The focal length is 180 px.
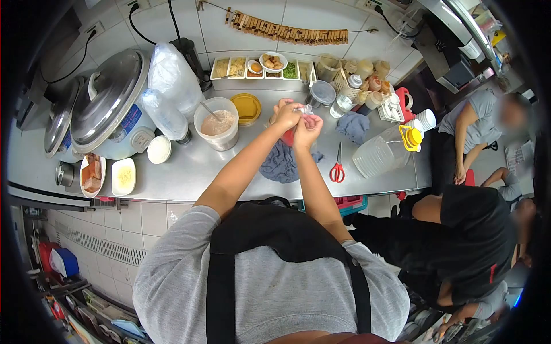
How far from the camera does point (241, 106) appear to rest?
654 mm

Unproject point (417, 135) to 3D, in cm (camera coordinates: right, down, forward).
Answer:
(42.3, -11.2, 40.9)

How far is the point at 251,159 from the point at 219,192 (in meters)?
0.104

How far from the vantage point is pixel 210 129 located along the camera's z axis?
0.560 meters

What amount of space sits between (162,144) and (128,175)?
0.236 metres

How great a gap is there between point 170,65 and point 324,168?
633 mm

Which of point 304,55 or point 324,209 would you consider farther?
point 304,55

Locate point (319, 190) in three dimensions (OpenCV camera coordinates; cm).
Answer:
(10.0, 4.4, 42.9)

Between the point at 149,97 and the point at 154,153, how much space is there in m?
0.264

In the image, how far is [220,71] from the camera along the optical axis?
1.996 feet

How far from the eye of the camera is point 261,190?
24.55 inches

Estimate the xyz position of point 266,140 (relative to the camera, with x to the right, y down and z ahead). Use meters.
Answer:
(-0.031, -0.077, 0.419)

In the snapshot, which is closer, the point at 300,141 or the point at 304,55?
the point at 300,141

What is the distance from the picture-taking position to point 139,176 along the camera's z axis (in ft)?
1.792

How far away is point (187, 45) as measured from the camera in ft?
1.462

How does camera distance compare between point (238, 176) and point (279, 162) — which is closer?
point (238, 176)

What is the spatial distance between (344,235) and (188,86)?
613 millimetres

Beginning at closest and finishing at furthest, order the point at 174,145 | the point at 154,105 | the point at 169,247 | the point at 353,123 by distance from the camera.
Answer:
the point at 169,247 → the point at 154,105 → the point at 174,145 → the point at 353,123

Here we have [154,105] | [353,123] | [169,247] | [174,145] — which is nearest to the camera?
[169,247]

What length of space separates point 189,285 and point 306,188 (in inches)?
14.06

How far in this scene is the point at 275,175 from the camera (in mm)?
615

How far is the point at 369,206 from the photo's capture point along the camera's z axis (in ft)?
4.930

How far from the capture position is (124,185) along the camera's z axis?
0.515 m
